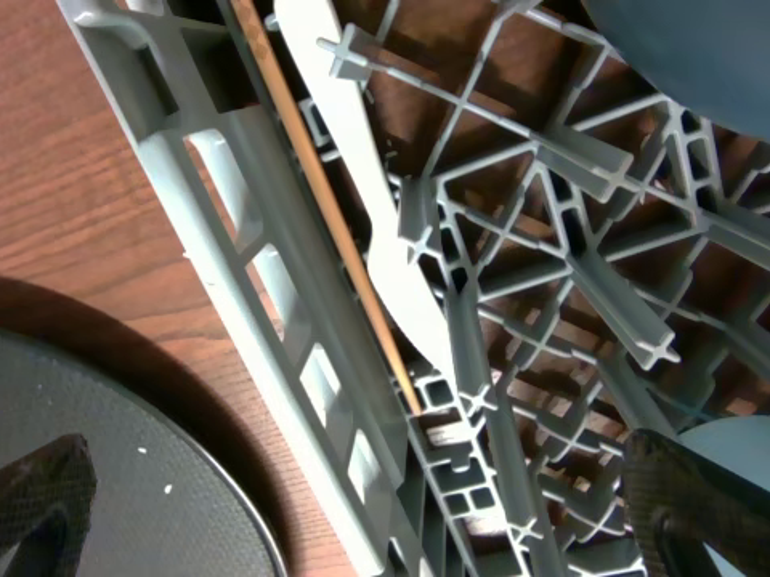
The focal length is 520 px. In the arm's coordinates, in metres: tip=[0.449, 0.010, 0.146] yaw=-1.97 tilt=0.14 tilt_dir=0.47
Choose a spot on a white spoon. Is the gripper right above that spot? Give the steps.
White spoon: at (400, 284)
Going straight down, the gripper lands at: (391, 270)
Error right in the picture ≈ 0.004 m
Error up in the picture ≈ -0.006 m
Picture right, in the arm's axes = (cos(yaw), sin(yaw)) = (cos(-1.97), sin(-1.97)) = (-0.389, -0.921)
Picture up, in the arm's axes = (-sin(yaw), cos(yaw)) = (0.921, -0.389)
Move = error right × picture right + error up × picture up = 0.004 × (-0.389, -0.921) + (-0.006) × (0.921, -0.389) = (-0.007, -0.001) m
Target = tip + move = (0.449, 0.010) + (-0.007, -0.001) = (0.442, 0.009) m
Distance to move = √((-0.007)² + (-0.001)²) = 0.007 m
Lined up (within 0.02 m)? 0.007 < 0.02, so yes
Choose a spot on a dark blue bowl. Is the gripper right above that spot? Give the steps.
Dark blue bowl: at (748, 64)
Going straight down, the gripper lands at: (391, 270)
Error right in the picture ≈ 0.087 m
Error up in the picture ≈ 0.075 m
Picture right, in the arm's axes = (cos(yaw), sin(yaw)) = (cos(-1.97), sin(-1.97)) = (-0.389, -0.921)
Picture up, in the arm's axes = (-sin(yaw), cos(yaw)) = (0.921, -0.389)
Move = error right × picture right + error up × picture up = 0.087 × (-0.389, -0.921) + 0.075 × (0.921, -0.389) = (0.035, -0.109) m
Target = tip + move = (0.449, 0.010) + (0.035, -0.109) = (0.484, -0.099) m
Distance to move = √(0.035² + (-0.109)²) = 0.114 m
Lined up (within 0.02 m)? 0.114 ≥ 0.02, so no
